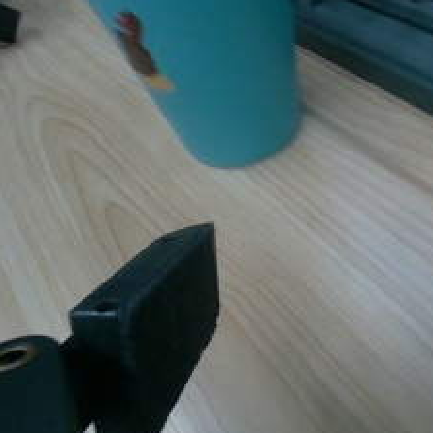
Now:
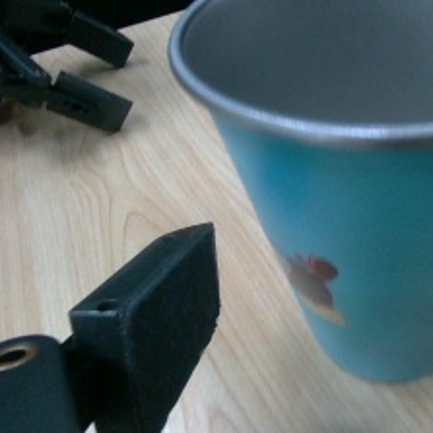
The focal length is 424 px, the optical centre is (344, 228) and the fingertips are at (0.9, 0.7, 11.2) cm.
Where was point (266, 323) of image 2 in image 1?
[150, 149]
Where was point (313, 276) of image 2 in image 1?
[130, 37]
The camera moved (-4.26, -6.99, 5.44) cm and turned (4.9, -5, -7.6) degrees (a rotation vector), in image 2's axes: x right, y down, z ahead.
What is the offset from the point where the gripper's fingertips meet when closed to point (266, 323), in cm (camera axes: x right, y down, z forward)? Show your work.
In image 1: (150, 149)
Lens distortion: small
Without the rotation = (150, 149) rotated by (-4.9, 5, 7.6) degrees = (204, 167)
Parallax in y = 167 − 323 = -156 px
Pixels from centre = 167 − 228 = -61 px
Depth = (focal length × move down − pixels from centre × move ahead) ÷ parallax = (424 × (-6.99) − (-61) × 5.44) ÷ (-156) = (-2963.76 − (-331.84)) ÷ (-156) = -2631.92 ÷ (-156) = 16.9 cm
Right of the camera = (x − centre x) × depth ÷ focal length = (266 − 344) × 16.9 ÷ 424 = -3.1 cm
Down from the camera = (y − centre y) × depth ÷ focal length = (323 − 228) × 16.9 ÷ 424 = 3.8 cm
From the fingertips = (right, down, depth) − fingertips = (-3.1, 3.8, 16.9) − (0.9, 0.7, 11.2) = (-4.0, 3.1, 5.7) cm
If I closed now, would that point be between the fingertips? no
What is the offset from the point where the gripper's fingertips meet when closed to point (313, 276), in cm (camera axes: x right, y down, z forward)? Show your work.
In image 1: (130, 37)
Lens distortion: small
Without the rotation = (130, 37) rotated by (-4.9, 5, 7.6) degrees = (204, 63)
Parallax in y = 63 − 276 = -213 px
Pixels from centre = 63 − 228 = -165 px
Depth = (focal length × move down − pixels from centre × move ahead) ÷ parallax = (424 × (-6.99) − (-165) × 5.44) ÷ (-213) = (-2963.76 − (-897.6)) ÷ (-213) = -2066.16 ÷ (-213) = 9.7 cm
Right of the camera = (x − centre x) × depth ÷ focal length = (313 − 344) × 9.7 ÷ 424 = -0.7 cm
Down from the camera = (y − centre y) × depth ÷ focal length = (276 − 228) × 9.7 ÷ 424 = 1.1 cm
From the fingertips = (right, down, depth) − fingertips = (-0.7, 1.1, 9.7) − (0.9, 0.7, 11.2) = (-1.6, 0.4, -1.5) cm
If I closed now, would that point be between the fingertips? yes
